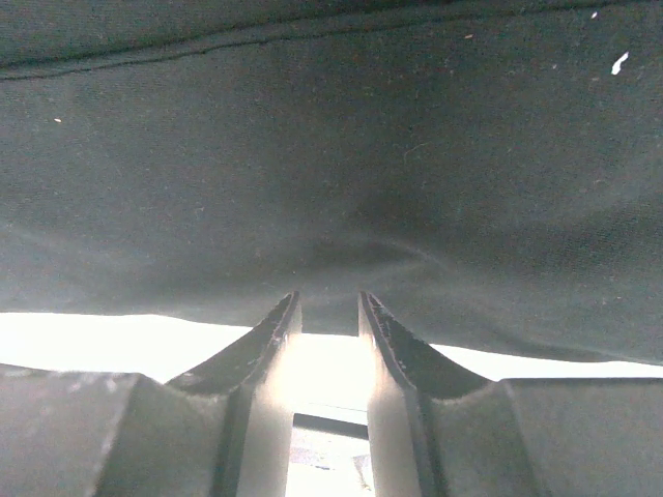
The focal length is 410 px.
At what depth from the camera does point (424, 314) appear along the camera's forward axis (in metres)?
0.172

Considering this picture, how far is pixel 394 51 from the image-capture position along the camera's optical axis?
0.104 meters

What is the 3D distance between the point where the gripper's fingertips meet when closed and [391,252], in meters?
0.030

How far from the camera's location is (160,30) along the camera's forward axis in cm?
11.9

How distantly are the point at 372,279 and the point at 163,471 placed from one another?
132mm

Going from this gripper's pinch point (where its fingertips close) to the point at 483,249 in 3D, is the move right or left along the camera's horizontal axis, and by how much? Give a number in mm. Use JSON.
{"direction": "right", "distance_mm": 54}

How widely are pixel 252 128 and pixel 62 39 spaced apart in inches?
2.65

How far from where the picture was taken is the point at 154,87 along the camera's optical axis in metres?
0.129

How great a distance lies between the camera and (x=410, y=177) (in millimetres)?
129

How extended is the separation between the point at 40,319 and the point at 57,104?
192mm

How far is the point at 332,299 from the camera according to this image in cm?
18.1

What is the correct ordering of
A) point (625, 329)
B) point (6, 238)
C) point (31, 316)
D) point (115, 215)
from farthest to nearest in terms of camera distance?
1. point (31, 316)
2. point (6, 238)
3. point (115, 215)
4. point (625, 329)

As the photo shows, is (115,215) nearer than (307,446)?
Yes

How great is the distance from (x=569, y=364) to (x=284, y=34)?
0.172 metres

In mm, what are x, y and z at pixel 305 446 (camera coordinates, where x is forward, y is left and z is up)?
(317, 22, -152)

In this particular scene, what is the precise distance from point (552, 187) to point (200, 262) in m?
0.144

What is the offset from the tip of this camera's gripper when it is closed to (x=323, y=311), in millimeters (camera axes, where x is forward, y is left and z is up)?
(38, 3, -9)

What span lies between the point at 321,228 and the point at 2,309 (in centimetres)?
23.4

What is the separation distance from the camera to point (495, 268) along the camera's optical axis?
5.69 inches

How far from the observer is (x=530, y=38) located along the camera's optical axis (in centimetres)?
9.4

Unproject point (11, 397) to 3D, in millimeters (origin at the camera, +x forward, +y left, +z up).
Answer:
(32, 26, -12)

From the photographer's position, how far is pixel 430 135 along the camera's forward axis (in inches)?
4.62

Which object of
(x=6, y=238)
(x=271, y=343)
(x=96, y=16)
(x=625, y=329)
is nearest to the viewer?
(x=271, y=343)

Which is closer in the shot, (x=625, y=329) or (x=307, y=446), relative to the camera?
(x=625, y=329)

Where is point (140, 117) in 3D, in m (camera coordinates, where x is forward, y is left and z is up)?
(0.138, 0.066, 0.047)

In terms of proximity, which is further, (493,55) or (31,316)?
(31,316)

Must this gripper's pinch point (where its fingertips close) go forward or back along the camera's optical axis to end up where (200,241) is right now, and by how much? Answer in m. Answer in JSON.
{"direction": "forward", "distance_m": 0.025}
